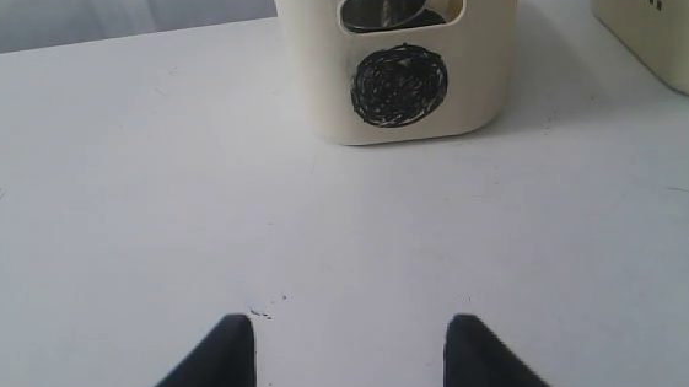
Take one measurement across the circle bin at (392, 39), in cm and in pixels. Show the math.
Actual span ≈ 15.3 cm
Edge pixels: (286, 37), (512, 37)
Span in pixels = 512 - 286 = 226 px
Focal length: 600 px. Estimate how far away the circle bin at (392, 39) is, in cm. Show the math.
Depth = focal length × actual span / span in pixels = 600 × 15.3 / 226 = 40.6 cm
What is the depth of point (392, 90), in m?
0.411
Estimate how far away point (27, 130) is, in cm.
53.6
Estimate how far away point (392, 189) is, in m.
0.408
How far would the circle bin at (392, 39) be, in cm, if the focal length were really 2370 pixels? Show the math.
Depth = focal length × actual span / span in pixels = 2370 × 15.3 / 226 = 160.4 cm
